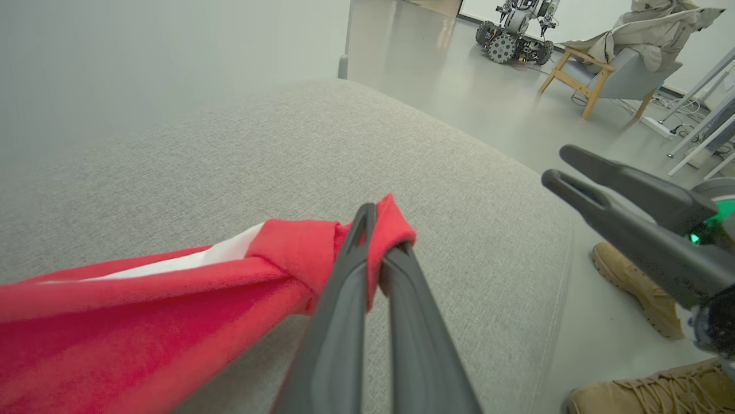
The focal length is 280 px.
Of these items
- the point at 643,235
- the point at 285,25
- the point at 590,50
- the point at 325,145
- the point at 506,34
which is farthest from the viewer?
the point at 506,34

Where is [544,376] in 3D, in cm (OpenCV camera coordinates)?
(14.5, 14.7, 22.4)

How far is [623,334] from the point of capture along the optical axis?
63.8 centimetres

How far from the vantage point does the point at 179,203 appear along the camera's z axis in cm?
23.4

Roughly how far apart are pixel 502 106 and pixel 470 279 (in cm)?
183.2

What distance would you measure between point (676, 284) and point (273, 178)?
0.28 m

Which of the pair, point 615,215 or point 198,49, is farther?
point 198,49

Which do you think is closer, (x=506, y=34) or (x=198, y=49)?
(x=198, y=49)

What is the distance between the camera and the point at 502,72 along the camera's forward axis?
7.524ft

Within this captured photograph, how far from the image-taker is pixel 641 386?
18.33 inches

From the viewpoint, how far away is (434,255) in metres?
0.25

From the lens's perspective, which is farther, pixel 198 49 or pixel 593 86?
pixel 593 86

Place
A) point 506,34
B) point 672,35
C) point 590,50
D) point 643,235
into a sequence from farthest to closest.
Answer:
1. point 506,34
2. point 590,50
3. point 672,35
4. point 643,235

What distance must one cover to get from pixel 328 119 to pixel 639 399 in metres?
0.70

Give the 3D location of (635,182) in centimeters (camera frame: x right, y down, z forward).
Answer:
(15.0, -0.9, 15.1)

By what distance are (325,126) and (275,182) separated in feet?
0.44

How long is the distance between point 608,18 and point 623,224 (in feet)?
11.97

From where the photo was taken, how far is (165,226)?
21.5 cm

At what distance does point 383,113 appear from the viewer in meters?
0.45

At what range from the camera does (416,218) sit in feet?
0.92

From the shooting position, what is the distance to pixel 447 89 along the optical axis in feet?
6.09

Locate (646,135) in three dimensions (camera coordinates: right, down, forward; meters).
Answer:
(1.846, -0.413, 1.772)

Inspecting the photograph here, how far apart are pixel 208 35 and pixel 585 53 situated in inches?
81.59
